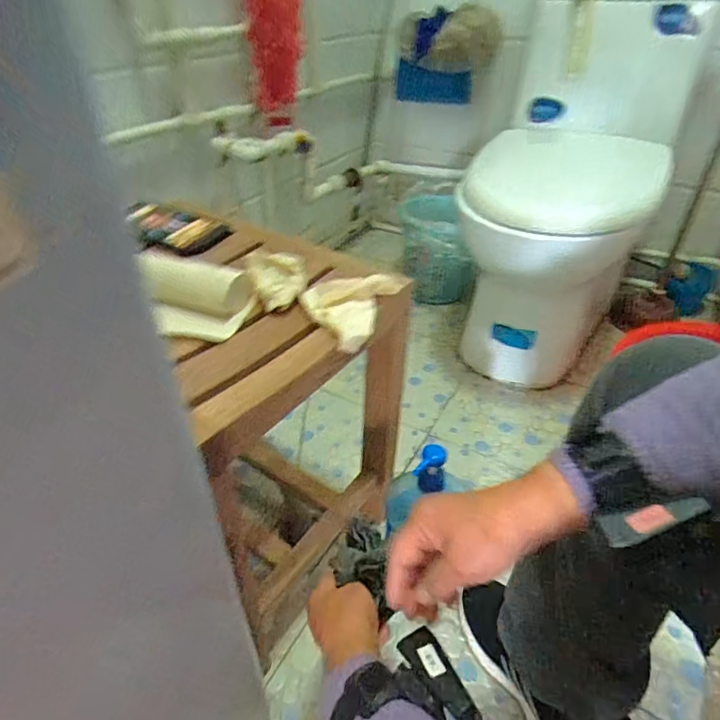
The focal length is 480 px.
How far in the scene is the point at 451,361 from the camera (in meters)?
1.120

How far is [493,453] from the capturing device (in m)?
0.906

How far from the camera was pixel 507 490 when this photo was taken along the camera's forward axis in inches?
13.45

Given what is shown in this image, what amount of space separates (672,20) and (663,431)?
964mm

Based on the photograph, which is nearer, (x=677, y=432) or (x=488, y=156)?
(x=677, y=432)

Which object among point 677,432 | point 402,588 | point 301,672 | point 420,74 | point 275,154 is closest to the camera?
point 677,432

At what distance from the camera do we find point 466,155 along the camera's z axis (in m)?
1.303

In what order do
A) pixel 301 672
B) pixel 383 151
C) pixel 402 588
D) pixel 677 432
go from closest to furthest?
pixel 677 432
pixel 402 588
pixel 301 672
pixel 383 151

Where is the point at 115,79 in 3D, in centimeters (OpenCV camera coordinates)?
(-42.1, -48.3, 81.9)

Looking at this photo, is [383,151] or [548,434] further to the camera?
[383,151]

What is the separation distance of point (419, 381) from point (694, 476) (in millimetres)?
759

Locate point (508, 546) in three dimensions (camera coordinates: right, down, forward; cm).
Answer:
(10.1, 12.6, 32.3)

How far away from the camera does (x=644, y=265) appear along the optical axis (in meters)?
1.263

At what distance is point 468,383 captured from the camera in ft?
3.455

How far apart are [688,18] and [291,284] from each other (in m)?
0.971

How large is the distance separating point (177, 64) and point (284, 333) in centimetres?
68.6

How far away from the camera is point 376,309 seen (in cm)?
49.8

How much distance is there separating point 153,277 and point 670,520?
48.4 cm

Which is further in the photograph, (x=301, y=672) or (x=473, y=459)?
(x=473, y=459)

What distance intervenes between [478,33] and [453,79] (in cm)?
25.0

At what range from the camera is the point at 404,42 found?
112.3 centimetres

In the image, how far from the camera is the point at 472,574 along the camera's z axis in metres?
0.327

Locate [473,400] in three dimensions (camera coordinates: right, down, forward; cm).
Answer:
(24.1, 8.7, 101.5)
